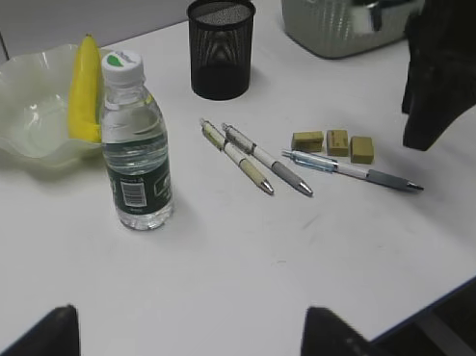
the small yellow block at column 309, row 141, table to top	21 mm
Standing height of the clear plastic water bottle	171 mm
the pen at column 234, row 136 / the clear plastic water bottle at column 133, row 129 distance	195 mm
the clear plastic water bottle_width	54 mm
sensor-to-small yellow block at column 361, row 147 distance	515 mm
